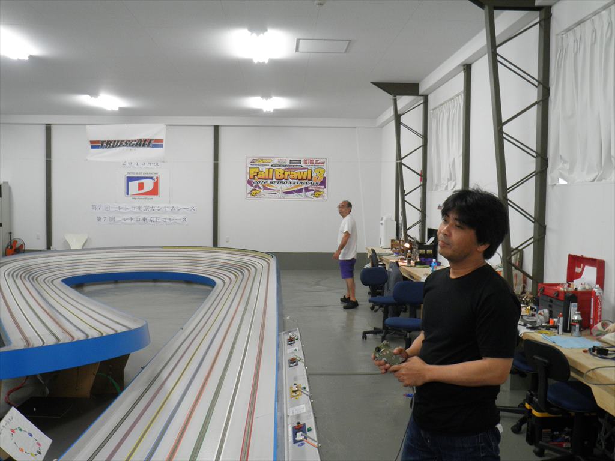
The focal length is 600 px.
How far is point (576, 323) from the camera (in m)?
3.900
